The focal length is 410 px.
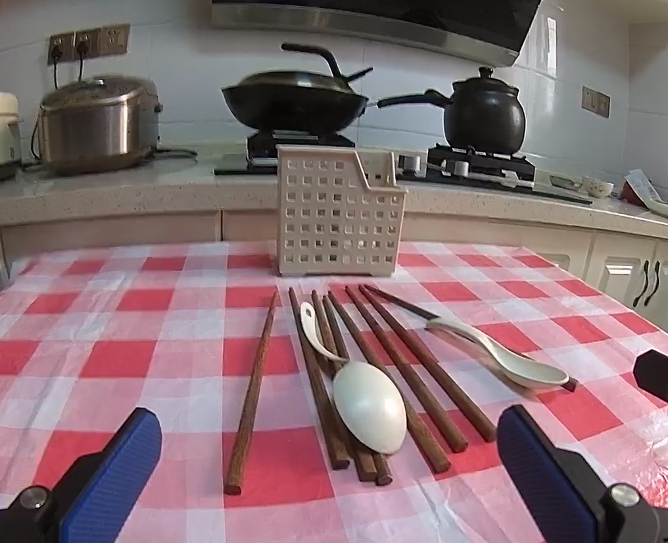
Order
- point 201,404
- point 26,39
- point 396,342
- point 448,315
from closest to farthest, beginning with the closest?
point 201,404 < point 396,342 < point 448,315 < point 26,39

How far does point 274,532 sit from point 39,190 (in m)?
0.633

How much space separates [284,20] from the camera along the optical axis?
0.927m

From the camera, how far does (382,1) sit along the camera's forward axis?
35.60 inches

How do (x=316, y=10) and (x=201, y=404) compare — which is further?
(x=316, y=10)

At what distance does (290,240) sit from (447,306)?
0.189 m

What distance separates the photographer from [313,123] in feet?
2.482

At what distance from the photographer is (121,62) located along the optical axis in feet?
3.029

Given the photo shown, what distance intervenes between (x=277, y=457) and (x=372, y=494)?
5.7 centimetres

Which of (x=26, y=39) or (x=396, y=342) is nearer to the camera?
(x=396, y=342)

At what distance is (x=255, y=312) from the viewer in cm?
37.9

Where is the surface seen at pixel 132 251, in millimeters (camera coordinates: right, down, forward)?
(-289, -32, 533)

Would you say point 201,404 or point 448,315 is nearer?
point 201,404

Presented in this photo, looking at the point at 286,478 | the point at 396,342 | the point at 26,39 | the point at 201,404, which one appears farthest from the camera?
the point at 26,39

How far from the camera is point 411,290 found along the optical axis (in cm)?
46.0

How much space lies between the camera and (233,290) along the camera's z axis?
0.426m

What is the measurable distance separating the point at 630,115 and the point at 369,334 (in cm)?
174.8

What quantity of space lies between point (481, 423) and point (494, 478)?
4.4 centimetres

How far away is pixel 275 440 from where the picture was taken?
0.220 m

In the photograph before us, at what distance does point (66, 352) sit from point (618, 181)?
1.920 meters

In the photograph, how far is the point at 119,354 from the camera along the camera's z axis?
28.7 centimetres

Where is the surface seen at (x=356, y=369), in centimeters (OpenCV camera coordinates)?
(1.4, 5.8, 23.9)

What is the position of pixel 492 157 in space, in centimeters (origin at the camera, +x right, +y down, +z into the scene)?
(37.2, -27.3, 88.4)
